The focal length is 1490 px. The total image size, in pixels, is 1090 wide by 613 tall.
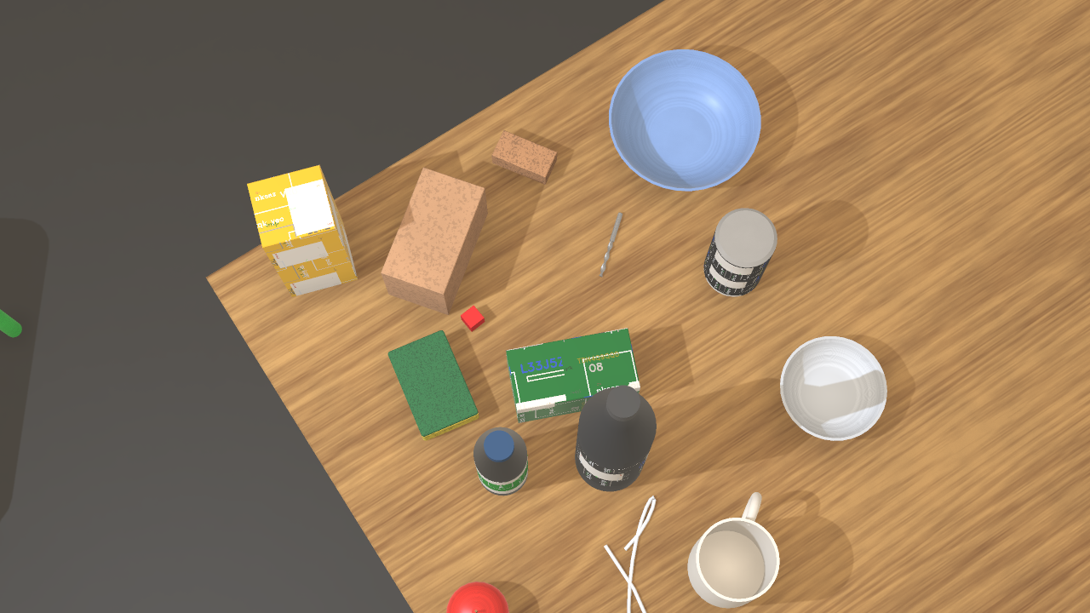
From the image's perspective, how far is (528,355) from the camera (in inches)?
62.64

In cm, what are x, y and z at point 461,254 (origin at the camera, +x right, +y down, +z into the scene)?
(-9.0, -5.7, 162.5)

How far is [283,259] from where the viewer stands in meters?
1.555

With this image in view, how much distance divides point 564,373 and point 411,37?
1.341 meters

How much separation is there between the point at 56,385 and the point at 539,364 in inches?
51.79

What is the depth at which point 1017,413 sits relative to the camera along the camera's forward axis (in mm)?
1649

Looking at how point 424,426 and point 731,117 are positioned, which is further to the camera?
point 731,117

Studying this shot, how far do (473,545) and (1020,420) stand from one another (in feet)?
2.025

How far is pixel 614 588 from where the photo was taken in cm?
159.9

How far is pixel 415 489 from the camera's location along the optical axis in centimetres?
162.7

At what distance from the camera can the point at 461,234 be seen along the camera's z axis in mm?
1612

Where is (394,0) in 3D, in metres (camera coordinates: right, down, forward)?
(-0.281, -0.572, 2.790)

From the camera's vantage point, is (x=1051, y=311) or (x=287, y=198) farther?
(x=1051, y=311)

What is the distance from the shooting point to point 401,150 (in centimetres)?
271.1

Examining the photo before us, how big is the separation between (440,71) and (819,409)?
1329 millimetres

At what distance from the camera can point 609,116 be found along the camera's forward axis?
1686 mm

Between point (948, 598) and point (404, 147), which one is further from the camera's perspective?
point (404, 147)
